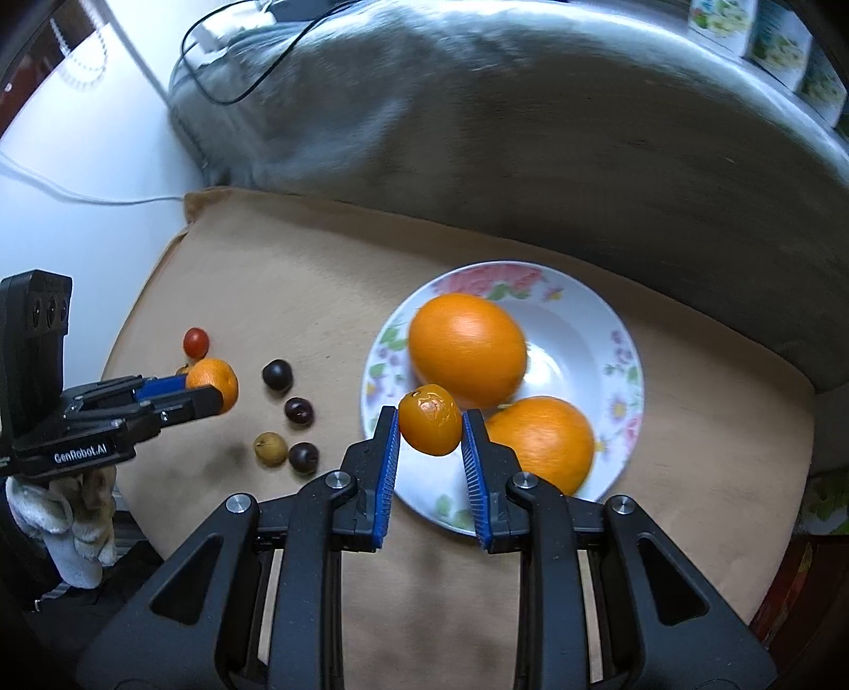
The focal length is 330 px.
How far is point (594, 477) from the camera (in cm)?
16.1
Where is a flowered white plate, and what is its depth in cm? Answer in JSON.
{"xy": [582, 353], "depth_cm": 20.3}
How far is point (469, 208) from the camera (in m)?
0.224
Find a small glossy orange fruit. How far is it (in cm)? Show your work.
Location: (429, 413)
Endpoints: (412, 391), (449, 453)
Size in pixels = √((449 − 412)² + (453 − 391)²) = 72 px
Physical size ≈ 2.7 cm
Distance = focal length × physical size / size in pixels = 330 × 2.7 / 72 = 12.4 cm
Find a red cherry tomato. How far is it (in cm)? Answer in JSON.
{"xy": [196, 341], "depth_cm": 27.8}
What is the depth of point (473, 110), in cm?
14.5
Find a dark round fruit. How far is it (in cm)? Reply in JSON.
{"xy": [278, 379], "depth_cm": 24.2}
